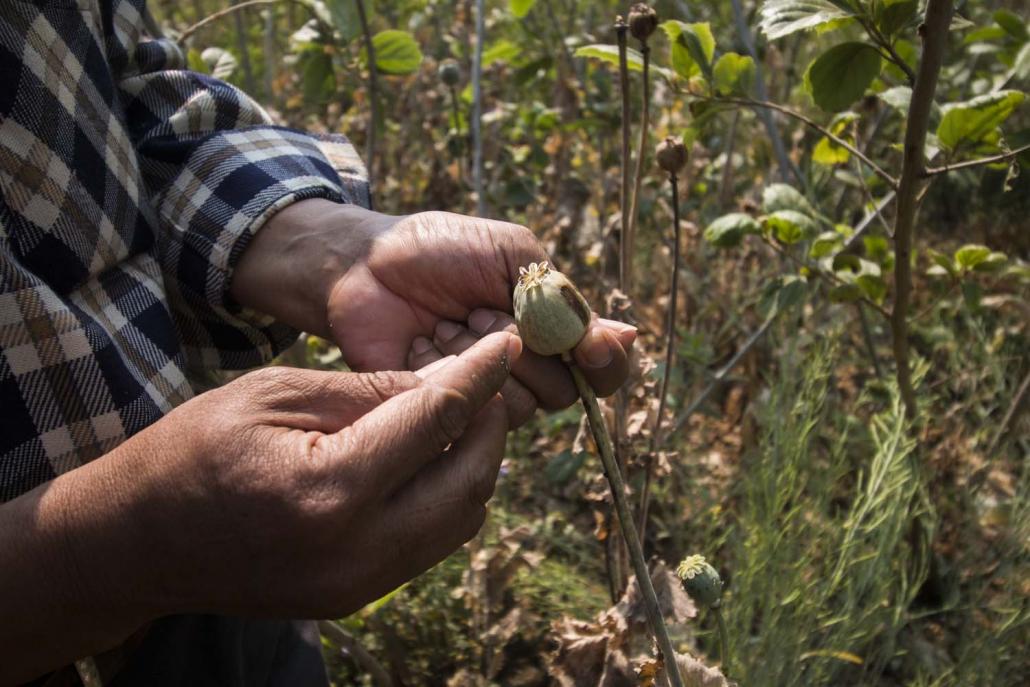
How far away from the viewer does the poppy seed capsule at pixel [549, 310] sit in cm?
56.9
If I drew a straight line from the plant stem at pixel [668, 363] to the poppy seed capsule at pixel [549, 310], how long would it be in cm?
18.5
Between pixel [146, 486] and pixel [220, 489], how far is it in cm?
3.0
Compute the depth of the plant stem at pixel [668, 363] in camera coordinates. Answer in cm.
73.9
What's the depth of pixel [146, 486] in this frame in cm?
51.6
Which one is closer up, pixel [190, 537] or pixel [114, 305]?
pixel [190, 537]
